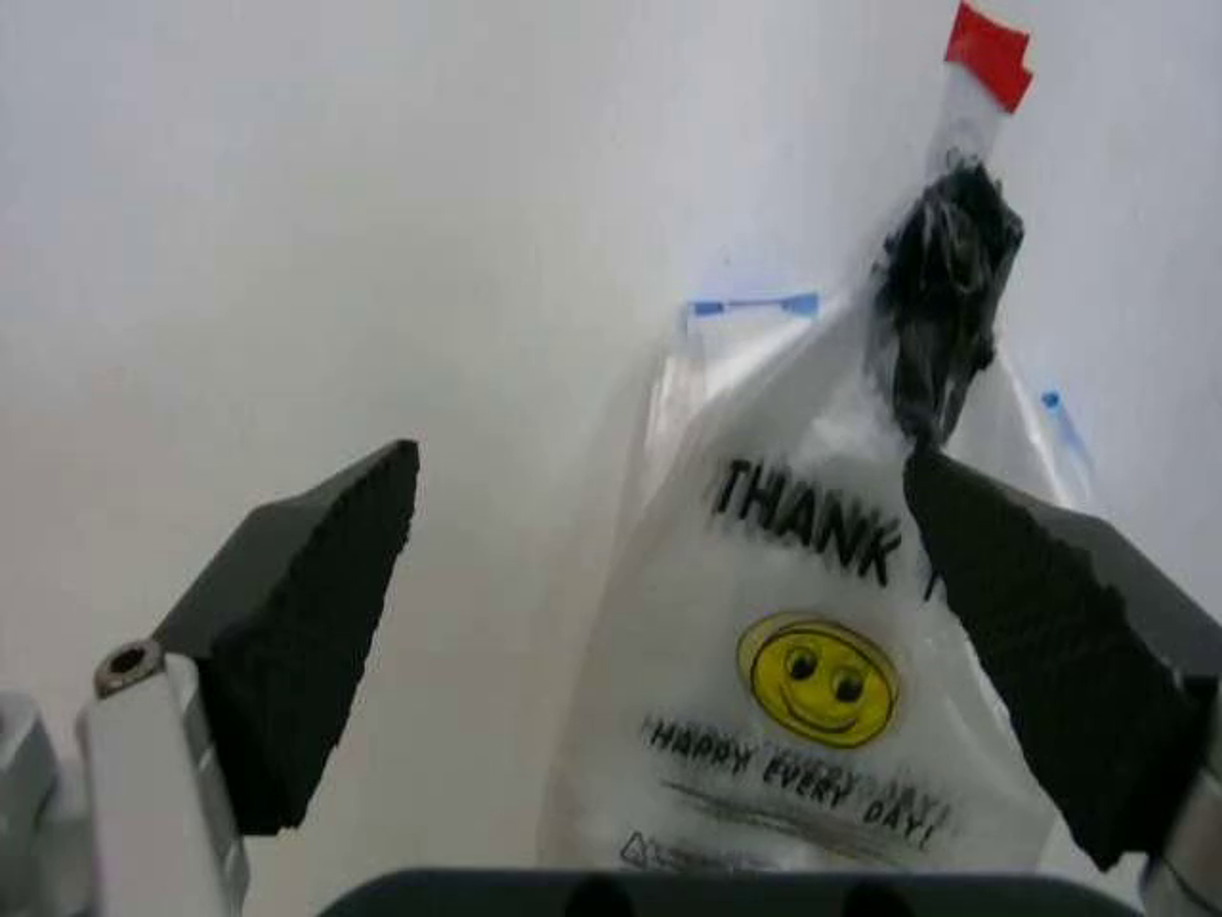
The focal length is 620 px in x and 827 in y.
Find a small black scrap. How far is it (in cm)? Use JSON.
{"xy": [957, 243], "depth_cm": 36.1}
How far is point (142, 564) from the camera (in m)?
0.396
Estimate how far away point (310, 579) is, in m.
0.087
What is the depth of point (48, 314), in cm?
35.6
